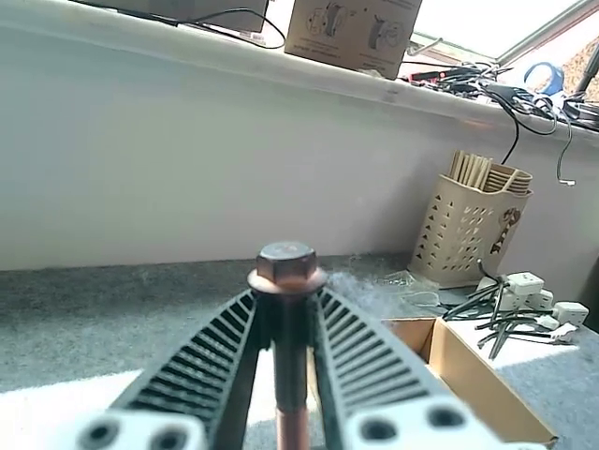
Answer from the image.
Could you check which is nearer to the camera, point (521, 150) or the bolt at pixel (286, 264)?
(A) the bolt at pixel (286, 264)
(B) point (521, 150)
A
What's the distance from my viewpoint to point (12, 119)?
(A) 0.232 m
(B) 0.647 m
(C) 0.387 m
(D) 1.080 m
C
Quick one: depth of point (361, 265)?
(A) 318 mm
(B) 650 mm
B
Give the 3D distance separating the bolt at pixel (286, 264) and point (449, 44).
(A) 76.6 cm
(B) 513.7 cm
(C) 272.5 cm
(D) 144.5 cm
D
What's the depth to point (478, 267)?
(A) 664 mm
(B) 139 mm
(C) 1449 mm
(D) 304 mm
A
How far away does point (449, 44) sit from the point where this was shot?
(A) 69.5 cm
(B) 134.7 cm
B
